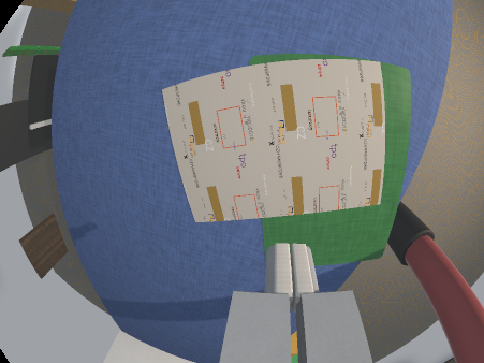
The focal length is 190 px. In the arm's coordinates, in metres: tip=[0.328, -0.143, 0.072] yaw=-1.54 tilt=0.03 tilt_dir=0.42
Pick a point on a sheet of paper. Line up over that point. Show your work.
Sheet of paper: at (280, 139)
Going straight down, the gripper lands at: (281, 161)
Gap right in the picture ~ -0.002 m
Gap up in the picture ~ 0.029 m
Picture right, in the arm's axes = (cos(yaw), sin(yaw)) = (cos(-1.54), sin(-1.54)) = (0.031, -1.000)
Picture up, in the arm's axes = (-sin(yaw), cos(yaw)) = (1.000, 0.031)
Move = gap right * picture right + gap up * picture up = -0.002 * (0.031, -1.000) + 0.029 * (1.000, 0.031) = (0.029, 0.003) m
New position = tip + move = (0.328, -0.143) + (0.029, 0.003) = (0.357, -0.140) m
Length of the move = sqrt(0.029**2 + 0.003**2) = 0.029 m
Lined up before moving (within 0.02 m)? 0.029 >= 0.02, so no
